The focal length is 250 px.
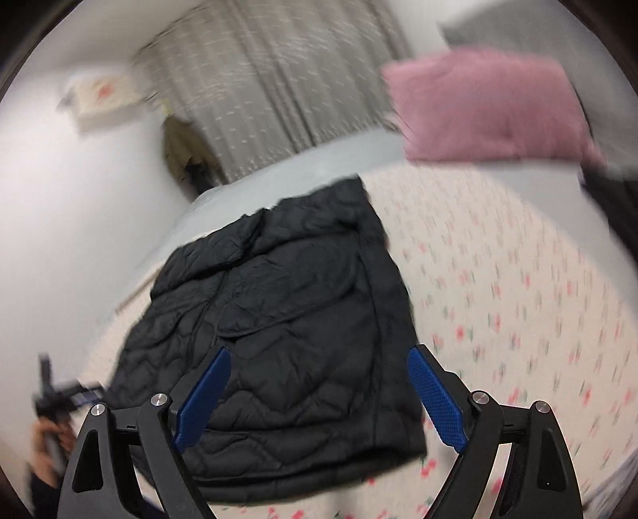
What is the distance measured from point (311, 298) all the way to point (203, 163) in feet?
8.08

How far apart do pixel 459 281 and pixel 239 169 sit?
256.8 cm

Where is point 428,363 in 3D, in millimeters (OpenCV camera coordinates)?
(45, 35, 90)

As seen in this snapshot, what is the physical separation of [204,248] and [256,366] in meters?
0.40

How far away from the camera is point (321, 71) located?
1.64 m

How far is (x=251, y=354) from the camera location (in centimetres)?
24.2

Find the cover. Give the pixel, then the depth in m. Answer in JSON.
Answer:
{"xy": [518, 287], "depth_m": 0.201}

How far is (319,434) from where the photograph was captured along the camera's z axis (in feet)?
0.53

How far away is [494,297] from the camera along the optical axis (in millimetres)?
210

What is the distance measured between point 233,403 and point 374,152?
2.896 ft

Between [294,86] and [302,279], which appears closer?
[302,279]

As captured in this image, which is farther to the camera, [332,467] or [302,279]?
[302,279]

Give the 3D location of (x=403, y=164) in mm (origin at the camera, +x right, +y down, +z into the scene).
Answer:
(232, -312, 599)

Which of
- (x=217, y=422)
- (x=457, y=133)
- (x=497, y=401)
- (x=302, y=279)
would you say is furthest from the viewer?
(x=457, y=133)

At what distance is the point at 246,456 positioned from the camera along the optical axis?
16.3 centimetres

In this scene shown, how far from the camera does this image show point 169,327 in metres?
0.35

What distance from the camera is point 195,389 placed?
73mm

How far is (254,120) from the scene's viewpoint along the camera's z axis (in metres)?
1.97
